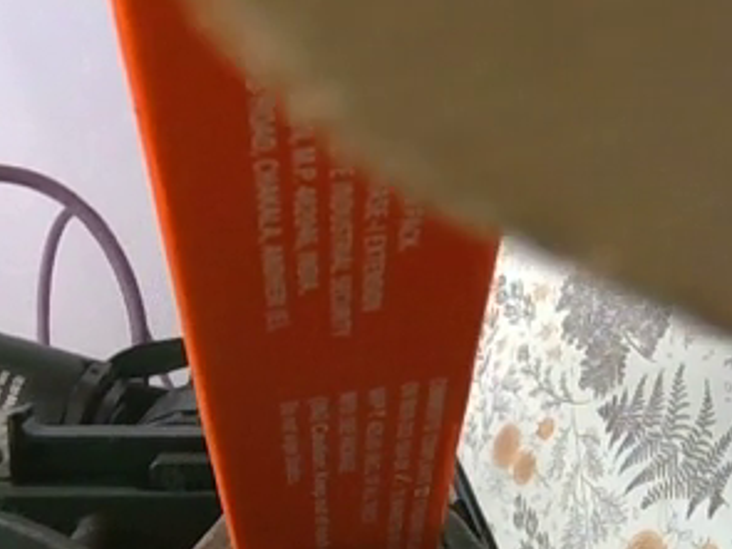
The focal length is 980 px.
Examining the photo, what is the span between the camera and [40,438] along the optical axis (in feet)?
0.786

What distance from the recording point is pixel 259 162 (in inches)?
2.49

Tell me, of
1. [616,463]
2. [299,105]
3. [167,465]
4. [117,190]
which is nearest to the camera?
[299,105]

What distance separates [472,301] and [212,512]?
162mm

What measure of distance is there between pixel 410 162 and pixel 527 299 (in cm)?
85.7

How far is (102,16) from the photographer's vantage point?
3.000 ft

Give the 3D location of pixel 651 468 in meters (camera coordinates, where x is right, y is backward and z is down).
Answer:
(0.199, -0.672, 0.135)

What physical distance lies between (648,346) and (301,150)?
27.52 inches

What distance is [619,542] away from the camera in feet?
2.208

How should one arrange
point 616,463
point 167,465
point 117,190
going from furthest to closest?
point 117,190
point 616,463
point 167,465

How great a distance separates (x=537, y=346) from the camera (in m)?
0.859

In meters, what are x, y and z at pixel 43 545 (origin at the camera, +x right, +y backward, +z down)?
(-0.071, -0.208, 0.059)

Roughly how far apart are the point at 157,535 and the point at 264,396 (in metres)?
0.156

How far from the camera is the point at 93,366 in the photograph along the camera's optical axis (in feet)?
1.058

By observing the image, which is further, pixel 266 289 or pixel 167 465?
pixel 167 465

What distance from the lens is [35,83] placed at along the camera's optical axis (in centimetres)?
92.9

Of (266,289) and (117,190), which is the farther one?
(117,190)

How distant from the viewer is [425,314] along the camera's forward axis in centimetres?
7.6

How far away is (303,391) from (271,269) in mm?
14

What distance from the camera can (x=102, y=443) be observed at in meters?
0.241

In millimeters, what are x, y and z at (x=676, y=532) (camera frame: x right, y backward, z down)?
(205, -630, 170)

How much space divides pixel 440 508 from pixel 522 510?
0.720 meters

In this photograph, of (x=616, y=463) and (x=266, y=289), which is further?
(x=616, y=463)
